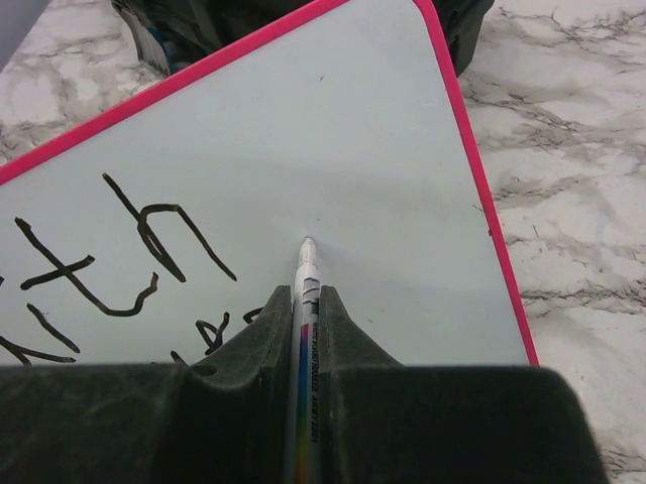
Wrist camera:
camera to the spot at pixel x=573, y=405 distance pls Roughly 1.3 inches.
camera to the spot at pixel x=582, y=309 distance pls Roughly 12.0 inches.
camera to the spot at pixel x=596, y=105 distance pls Roughly 14.4 inches.
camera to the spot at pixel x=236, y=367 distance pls Roughly 3.0 inches.
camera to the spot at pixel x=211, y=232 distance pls Roughly 7.0 inches.
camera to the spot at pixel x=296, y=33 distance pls Roughly 6.0 inches.
